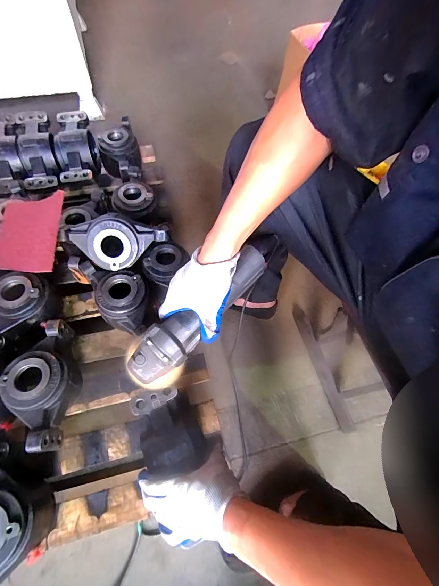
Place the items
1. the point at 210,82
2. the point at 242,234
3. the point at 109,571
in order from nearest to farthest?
the point at 242,234, the point at 109,571, the point at 210,82

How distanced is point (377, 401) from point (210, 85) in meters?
1.473

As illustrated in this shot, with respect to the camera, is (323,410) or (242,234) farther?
(323,410)

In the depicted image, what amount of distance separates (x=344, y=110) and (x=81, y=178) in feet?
2.289

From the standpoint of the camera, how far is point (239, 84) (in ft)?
4.697

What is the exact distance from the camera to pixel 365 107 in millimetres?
288

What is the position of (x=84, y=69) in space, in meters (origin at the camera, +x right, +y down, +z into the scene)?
(-0.494, -0.807, 1.028)

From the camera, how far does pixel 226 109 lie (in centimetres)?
135.3

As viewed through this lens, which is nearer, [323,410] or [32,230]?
[32,230]

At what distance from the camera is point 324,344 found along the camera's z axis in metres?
0.722

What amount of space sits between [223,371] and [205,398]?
7.7 cm

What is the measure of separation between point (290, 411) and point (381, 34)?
2.166 ft

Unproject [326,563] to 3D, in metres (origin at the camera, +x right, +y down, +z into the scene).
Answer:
(0.087, 0.221, 0.213)

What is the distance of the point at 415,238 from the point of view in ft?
0.829

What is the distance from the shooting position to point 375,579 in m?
0.186

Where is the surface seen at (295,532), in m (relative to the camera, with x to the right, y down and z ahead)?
(0.072, 0.232, 0.252)

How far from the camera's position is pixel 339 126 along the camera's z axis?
12.41 inches

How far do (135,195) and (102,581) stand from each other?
2.747 feet

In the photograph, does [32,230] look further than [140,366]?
Yes

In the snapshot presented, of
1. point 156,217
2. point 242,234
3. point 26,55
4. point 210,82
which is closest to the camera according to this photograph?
point 242,234

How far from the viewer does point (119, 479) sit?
0.544 metres

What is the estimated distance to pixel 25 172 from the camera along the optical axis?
75.9 centimetres

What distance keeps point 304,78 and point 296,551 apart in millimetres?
459
